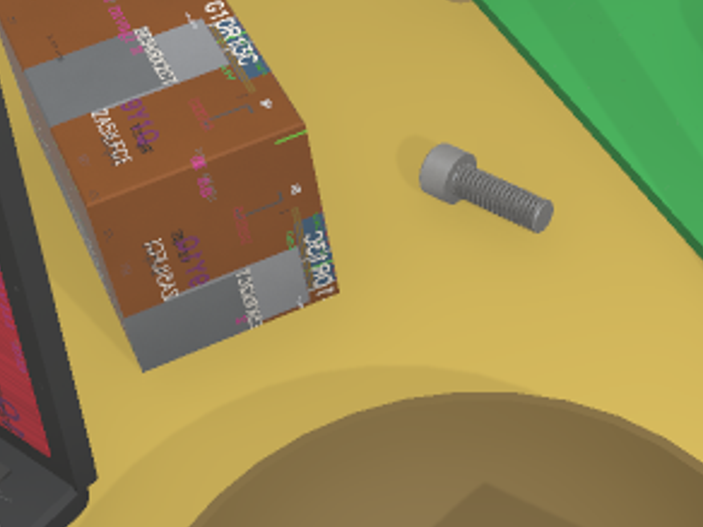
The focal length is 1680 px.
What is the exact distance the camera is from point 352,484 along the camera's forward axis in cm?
46.5

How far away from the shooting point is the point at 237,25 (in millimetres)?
532

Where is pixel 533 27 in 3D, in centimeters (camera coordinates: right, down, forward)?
(6.7, -8.8, 62.1)

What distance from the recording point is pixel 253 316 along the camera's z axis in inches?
21.33

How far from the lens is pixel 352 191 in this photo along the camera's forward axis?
584 millimetres

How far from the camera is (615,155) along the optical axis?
22.60 inches

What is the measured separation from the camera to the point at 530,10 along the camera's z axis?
0.628 metres

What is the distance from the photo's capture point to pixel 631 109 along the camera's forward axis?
0.584 meters

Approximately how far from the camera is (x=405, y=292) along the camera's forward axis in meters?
0.548
